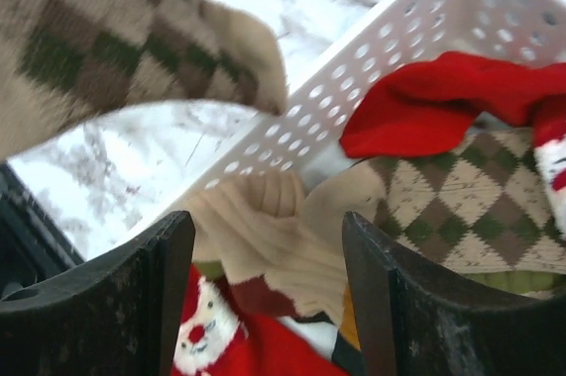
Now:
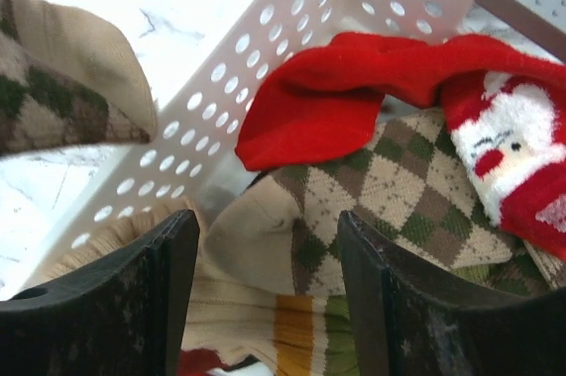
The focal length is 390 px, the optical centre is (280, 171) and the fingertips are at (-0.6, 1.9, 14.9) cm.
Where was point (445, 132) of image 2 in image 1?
[531, 148]
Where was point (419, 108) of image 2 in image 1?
[512, 126]
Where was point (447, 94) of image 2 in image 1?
[538, 115]
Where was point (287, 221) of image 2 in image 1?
[373, 198]
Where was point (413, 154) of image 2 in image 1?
[497, 165]
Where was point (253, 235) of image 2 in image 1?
[342, 207]
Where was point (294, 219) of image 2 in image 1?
[380, 199]
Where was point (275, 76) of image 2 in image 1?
[383, 82]
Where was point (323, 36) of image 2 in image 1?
[433, 52]
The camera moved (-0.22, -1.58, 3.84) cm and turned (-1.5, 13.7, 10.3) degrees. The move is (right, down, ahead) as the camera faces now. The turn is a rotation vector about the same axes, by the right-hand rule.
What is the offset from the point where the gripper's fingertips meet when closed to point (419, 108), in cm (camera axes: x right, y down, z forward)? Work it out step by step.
Same point in image 1: (512, 126)
Lens distortion: small
Corrected for the turn = (512, 126) rotated by (1.5, -13.7, -10.3) degrees = (390, 92)
Disparity in x = 390 − 419 = -29 px
Pixels from centre = 390 − 280 = 110 px
Depth = (focal length × move right − pixels from centre × move ahead) ÷ disparity = (390 × (-0.22) − 110 × 3.84) ÷ (-29) = (-85.8 − 422.4) ÷ (-29) = -508.2 ÷ (-29) = 17.5 cm
Right of the camera = (x − centre x) × depth ÷ focal length = (419 − 280) × 17.5 ÷ 390 = 6.2 cm
Down from the camera = (y − centre y) × depth ÷ focal length = (108 − 171) × 17.5 ÷ 390 = -2.8 cm
Offset = (right, down, depth) − fingertips = (6.2, -2.8, 17.5) − (-0.6, 1.9, 14.9) = (6.8, -4.7, 2.6) cm
Between the fingers? no
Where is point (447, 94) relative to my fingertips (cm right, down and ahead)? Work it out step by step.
Same point in image 1: (538, 115)
Lens distortion: small
Corrected for the turn = (538, 115) rotated by (1.5, -13.7, -10.3) degrees = (409, 79)
Disparity in x = 409 − 447 = -38 px
Pixels from centre = 409 − 280 = 129 px
Depth = (focal length × move right − pixels from centre × move ahead) ÷ disparity = (390 × (-0.22) − 129 × 3.84) ÷ (-38) = (-85.8 − 495.36) ÷ (-38) = -581.16 ÷ (-38) = 15.3 cm
Right of the camera = (x − centre x) × depth ÷ focal length = (447 − 280) × 15.3 ÷ 390 = 6.6 cm
Down from the camera = (y − centre y) × depth ÷ focal length = (94 − 171) × 15.3 ÷ 390 = -3.0 cm
Offset = (right, down, depth) − fingertips = (6.6, -3.0, 15.3) − (-0.6, 1.9, 14.9) = (7.2, -4.9, 0.4) cm
Between the fingers? no
